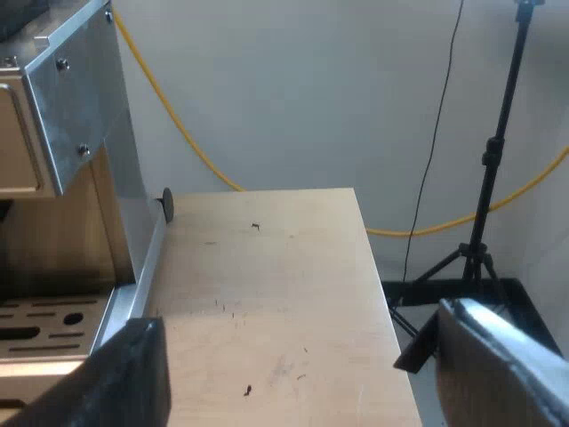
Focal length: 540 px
Operator: Need the closer of pixel (524, 299) and the black tripod seen at (488, 179) to the camera.
Robot: the black tripod seen at (488, 179)
Operator: Pixel (550, 56) is how far from the camera in m? A rough figure will do.
Robot: 1.24 m
Operator: Order pixel (444, 402) and pixel (89, 346) by distance to the camera: which is closest?
Robot: pixel (444, 402)
Operator: Check whether the distance from the camera to pixel (8, 250) exceeds 1 m.
Robot: nope
Operator: The black tripod seen at (488, 179) is how far from pixel (292, 125) in m? A rough figure will do.
Robot: 0.46 m
Operator: How far away does pixel (292, 125) sit from the point where this was shot in m? A rough figure will do.
Robot: 1.29 m
Operator: depth of pixel (544, 137)
Use m. A rough figure will do.
Robot: 1.35 m
Operator: Pixel (524, 299) is how far from pixel (8, 250) in m? A rough figure will do.
Robot: 1.46 m
